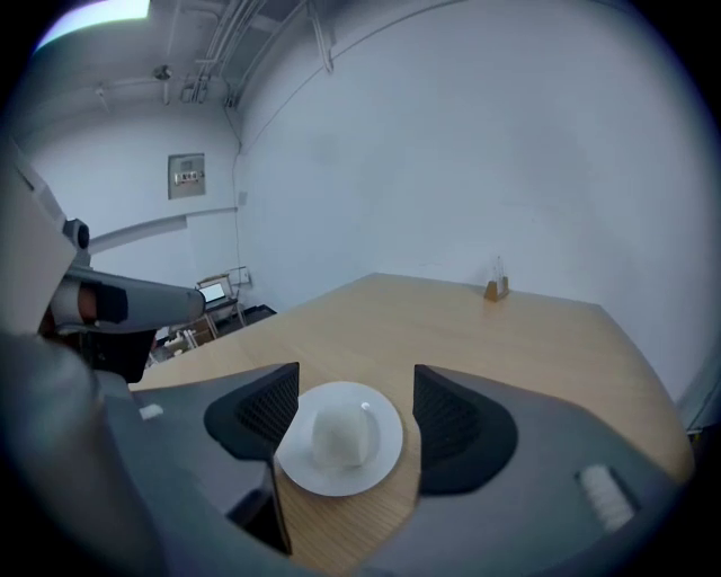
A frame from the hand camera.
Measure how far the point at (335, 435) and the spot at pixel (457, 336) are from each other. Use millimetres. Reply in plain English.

It's about 307 mm.

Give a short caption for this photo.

Gripper over a white plate on a wooden table

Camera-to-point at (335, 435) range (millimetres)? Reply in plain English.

Maybe 184 mm.

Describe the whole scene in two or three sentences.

A gripper with two dark, ridged fingertips is positioned over a light wooden table, with a white plate holding a whitish object between its fingers. A small brown holder stands at the far side of the table near a plain white wall. In the background on the left are another piece of robotic equipment, a lit screen and pipes running along the ceiling.

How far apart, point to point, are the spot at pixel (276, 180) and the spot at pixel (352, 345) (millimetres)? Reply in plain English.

Somewhere around 1384 mm.

